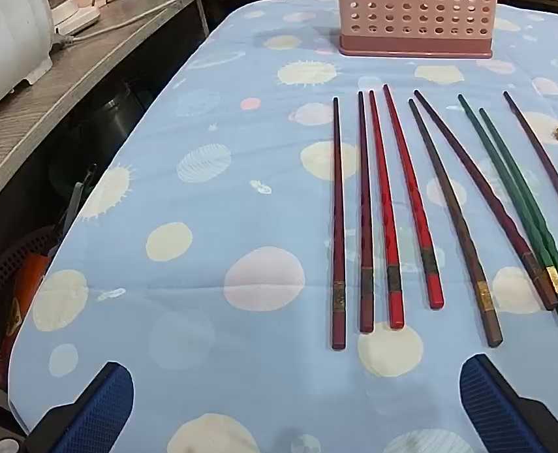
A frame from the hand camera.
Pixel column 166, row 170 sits 32.8 cm from the camera.
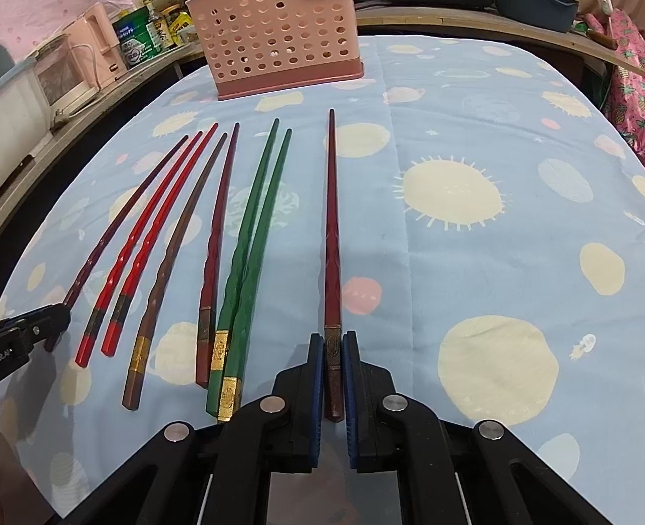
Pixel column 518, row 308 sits 12.1 cm from the camera.
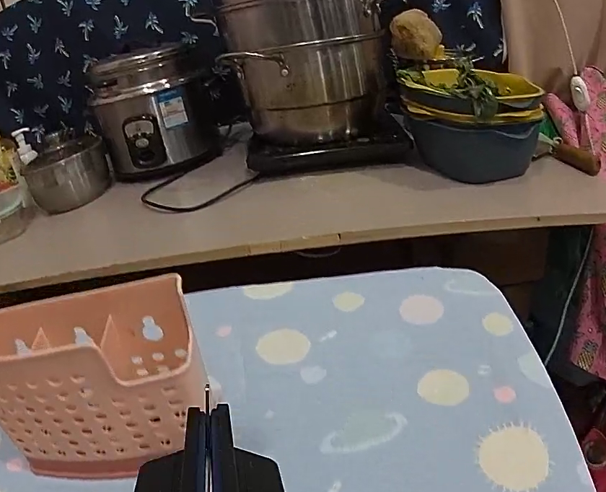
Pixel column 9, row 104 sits 103.5 cm from the camera.
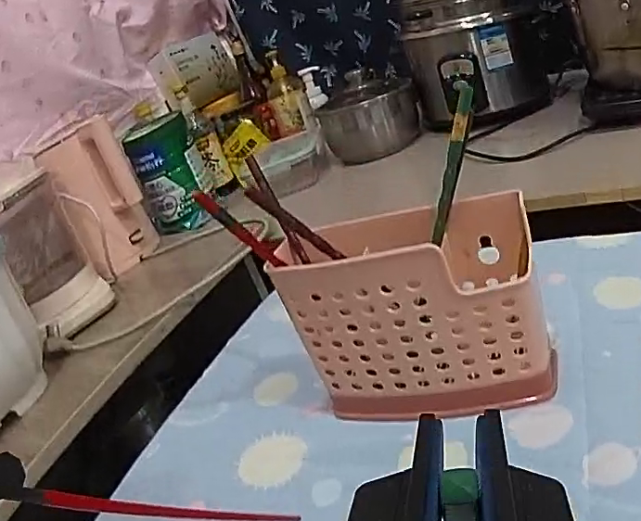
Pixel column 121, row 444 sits 75.5 cm from the camera.
